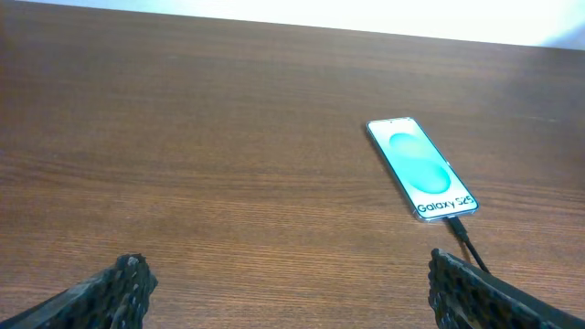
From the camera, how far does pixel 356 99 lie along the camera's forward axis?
0.428 m

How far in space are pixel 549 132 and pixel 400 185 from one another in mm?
267

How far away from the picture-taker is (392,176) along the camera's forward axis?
333 millimetres

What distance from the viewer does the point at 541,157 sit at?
0.376 m

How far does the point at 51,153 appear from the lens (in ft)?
1.033

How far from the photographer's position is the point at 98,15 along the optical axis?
53.9 cm

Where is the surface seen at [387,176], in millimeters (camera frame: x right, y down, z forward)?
(105, 13, 332)

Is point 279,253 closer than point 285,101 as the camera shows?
Yes

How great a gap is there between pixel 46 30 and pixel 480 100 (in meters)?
0.708

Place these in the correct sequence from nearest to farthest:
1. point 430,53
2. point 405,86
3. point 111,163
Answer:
point 111,163, point 405,86, point 430,53

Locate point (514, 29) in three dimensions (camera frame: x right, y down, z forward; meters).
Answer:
(0.438, -0.269, 0.582)

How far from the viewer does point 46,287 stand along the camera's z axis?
22.8cm

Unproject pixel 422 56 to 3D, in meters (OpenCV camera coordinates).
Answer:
(0.235, -0.198, 0.535)

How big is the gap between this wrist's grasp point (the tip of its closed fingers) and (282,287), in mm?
162

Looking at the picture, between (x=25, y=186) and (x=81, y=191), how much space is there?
0.179 ft

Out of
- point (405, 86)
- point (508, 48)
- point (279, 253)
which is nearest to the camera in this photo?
point (279, 253)

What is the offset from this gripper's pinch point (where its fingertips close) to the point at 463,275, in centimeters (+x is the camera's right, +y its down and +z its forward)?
(4.7, -0.4, -1.6)

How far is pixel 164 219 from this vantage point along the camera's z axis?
0.901 feet

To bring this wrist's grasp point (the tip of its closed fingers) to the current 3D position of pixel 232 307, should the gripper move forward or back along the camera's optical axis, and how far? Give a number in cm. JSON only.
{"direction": "forward", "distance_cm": 13.4}

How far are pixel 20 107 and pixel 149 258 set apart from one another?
0.282 metres

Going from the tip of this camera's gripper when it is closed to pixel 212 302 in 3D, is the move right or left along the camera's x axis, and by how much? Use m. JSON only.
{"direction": "left", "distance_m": 0.062}

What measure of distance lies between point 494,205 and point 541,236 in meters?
0.049

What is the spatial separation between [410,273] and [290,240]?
11.0 centimetres

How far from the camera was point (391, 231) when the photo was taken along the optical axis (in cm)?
28.6

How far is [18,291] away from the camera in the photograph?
22.4cm

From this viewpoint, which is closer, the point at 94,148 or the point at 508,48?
the point at 94,148

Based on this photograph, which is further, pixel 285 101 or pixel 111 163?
pixel 285 101
